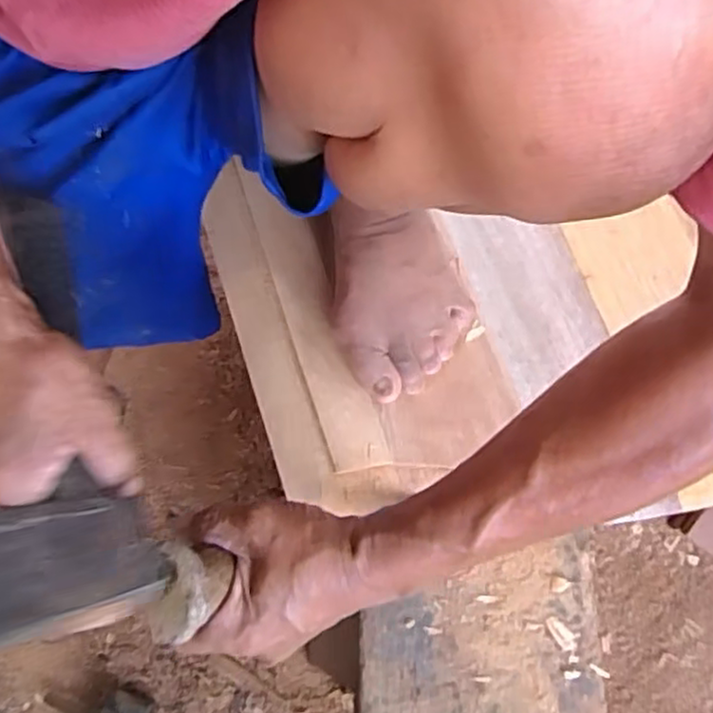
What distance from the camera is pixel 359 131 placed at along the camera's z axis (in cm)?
24.6

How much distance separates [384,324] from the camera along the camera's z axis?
549 millimetres

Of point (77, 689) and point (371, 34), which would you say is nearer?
point (371, 34)

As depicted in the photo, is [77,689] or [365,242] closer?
[365,242]

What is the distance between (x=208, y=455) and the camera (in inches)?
47.40

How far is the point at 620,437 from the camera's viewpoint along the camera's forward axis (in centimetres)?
30.9

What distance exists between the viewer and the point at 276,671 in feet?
3.35

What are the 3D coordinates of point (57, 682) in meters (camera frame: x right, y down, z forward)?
(-0.455, 0.496, 1.033)

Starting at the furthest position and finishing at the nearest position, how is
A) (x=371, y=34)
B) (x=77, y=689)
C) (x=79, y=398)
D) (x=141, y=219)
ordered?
(x=77, y=689) > (x=141, y=219) > (x=79, y=398) > (x=371, y=34)

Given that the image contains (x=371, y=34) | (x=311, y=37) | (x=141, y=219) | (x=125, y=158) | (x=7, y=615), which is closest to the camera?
(x=371, y=34)

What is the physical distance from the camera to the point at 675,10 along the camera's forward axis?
0.17 m

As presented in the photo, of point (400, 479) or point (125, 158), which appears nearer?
point (125, 158)

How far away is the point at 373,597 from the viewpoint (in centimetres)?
37.9

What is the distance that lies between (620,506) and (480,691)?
0.886 feet

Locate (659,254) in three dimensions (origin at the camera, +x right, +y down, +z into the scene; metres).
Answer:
(0.260, -0.087, 0.621)

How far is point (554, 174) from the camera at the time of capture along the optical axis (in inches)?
8.03

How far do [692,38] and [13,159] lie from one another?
0.44 m

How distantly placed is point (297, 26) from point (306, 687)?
97.0 centimetres

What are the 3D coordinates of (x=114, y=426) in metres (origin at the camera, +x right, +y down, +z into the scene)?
(-0.135, 0.039, 0.384)

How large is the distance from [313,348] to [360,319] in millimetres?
50

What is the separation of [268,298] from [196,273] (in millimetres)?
81

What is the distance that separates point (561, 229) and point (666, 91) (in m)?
0.45

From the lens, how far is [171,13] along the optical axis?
24.5 cm
